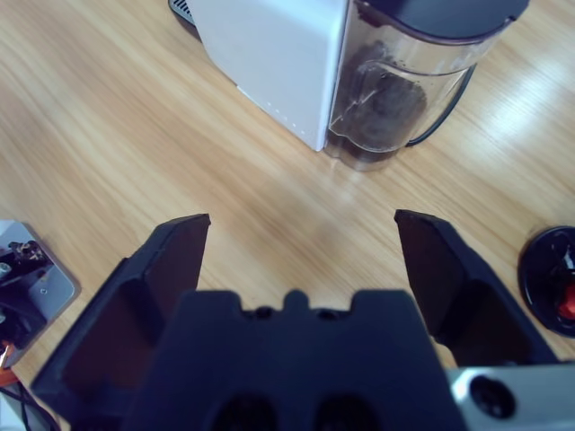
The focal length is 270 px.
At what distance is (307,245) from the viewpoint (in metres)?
0.275

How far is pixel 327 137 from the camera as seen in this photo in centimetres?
26.5

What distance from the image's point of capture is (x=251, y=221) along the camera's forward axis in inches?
11.04

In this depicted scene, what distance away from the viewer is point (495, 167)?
28.8 centimetres

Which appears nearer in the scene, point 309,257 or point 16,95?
point 309,257

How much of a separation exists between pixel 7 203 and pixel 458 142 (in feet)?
1.654

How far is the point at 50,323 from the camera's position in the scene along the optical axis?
0.259m

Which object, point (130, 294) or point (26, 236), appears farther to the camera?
point (26, 236)

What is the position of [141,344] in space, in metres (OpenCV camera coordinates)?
(-0.044, 0.033, 0.076)

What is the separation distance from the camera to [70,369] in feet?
0.175

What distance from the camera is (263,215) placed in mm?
281

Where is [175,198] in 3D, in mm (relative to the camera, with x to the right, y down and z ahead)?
(-127, -32, 285)

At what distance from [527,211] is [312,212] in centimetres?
22.8

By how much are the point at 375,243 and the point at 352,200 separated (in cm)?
5.1

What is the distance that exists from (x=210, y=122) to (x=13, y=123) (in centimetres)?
24.0

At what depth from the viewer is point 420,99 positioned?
17.2 cm

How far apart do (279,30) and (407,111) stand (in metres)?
0.103

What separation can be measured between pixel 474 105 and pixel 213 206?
0.315 m

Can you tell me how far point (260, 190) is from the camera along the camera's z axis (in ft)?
0.939

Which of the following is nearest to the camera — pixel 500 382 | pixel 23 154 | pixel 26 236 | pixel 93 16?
pixel 500 382

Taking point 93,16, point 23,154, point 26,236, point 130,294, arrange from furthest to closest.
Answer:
point 93,16, point 23,154, point 26,236, point 130,294

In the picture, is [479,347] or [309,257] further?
[309,257]

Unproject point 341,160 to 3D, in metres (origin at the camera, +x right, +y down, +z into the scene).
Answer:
(0.051, -0.074, 0.288)
